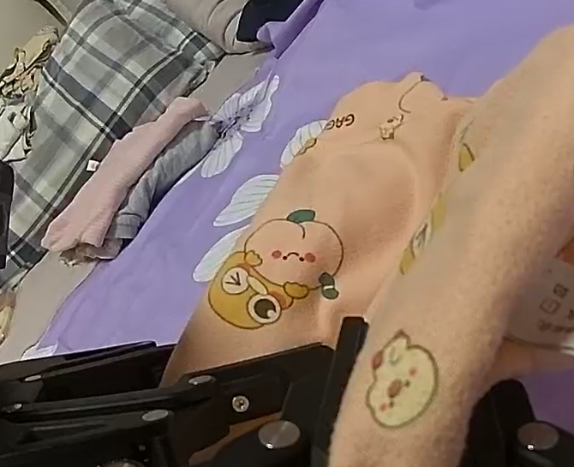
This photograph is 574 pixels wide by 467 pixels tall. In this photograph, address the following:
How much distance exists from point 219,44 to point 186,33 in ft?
0.35

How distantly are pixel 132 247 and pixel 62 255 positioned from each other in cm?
18.2

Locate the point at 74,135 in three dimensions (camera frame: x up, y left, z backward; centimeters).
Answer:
(16.8, 39.7, -90.1)

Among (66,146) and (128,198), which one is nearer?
(128,198)

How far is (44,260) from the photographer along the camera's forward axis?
863mm

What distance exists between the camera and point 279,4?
793 mm

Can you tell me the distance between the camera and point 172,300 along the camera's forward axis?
0.50 metres

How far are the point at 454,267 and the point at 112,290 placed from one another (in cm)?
59.0

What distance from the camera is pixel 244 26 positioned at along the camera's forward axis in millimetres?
880

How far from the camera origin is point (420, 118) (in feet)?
0.65

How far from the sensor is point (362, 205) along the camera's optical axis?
18.8cm

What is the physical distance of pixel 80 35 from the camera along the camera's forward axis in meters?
0.99

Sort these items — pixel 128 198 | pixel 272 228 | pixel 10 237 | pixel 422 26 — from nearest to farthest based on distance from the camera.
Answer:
pixel 272 228 → pixel 422 26 → pixel 128 198 → pixel 10 237

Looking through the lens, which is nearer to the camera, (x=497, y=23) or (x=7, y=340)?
(x=497, y=23)

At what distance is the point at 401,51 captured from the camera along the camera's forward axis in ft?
1.85

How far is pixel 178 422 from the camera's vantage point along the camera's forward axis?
126mm

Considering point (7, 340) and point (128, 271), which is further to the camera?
point (7, 340)

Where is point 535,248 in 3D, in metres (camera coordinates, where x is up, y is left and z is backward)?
(-0.002, -0.034, -0.066)

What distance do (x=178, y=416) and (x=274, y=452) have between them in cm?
5.7

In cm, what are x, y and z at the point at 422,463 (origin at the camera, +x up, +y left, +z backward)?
(-3.1, -1.7, -6.4)

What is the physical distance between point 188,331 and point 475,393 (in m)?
0.13

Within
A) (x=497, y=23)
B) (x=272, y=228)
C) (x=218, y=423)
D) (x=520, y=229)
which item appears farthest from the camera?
(x=497, y=23)

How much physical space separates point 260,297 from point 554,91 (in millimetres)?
128
